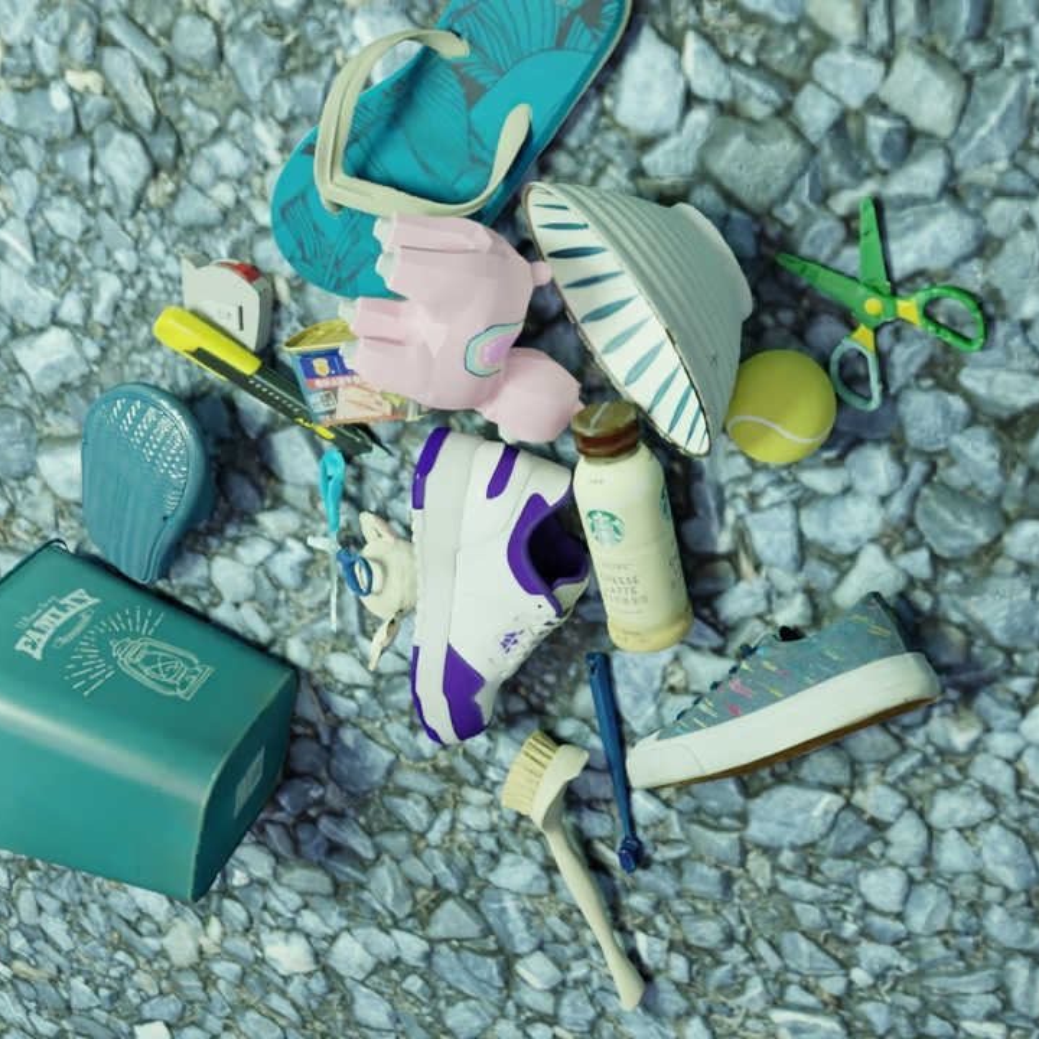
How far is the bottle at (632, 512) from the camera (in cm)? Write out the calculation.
Edges: (601, 402), (652, 651)
Real span across the line of sight ≈ 15.9 cm
Span in pixels = √((652 − 601)² + (651 − 402)²) = 254 px
Focal length ≈ 1320 px
Depth = focal length × real span ÷ span in pixels = 1320 × 15.9 ÷ 254 = 82.6 cm
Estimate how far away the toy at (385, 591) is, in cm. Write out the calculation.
Edges: (369, 511), (373, 670)
Real span across the line of sight ≈ 11.0 cm
Span in pixels = √((373 − 369)² + (670 − 511)²) = 159 px
Depth = focal length × real span ÷ span in pixels = 1320 × 11.0 ÷ 159 = 91.3 cm
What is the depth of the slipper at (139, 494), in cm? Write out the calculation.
Edges: (142, 383), (149, 584)
Real span across the line of sight ≈ 14.6 cm
Span in pixels = √((149 − 142)² + (584 − 383)²) = 201 px
Depth = focal length × real span ÷ span in pixels = 1320 × 14.6 ÷ 201 = 95.9 cm
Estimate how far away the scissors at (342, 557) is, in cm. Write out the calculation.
Edges: (335, 449), (336, 630)
Real span across the line of sight ≈ 12.5 cm
Span in pixels = √((336 − 335)² + (630 − 449)²) = 181 px
Depth = focal length × real span ÷ span in pixels = 1320 × 12.5 ÷ 181 = 91.2 cm
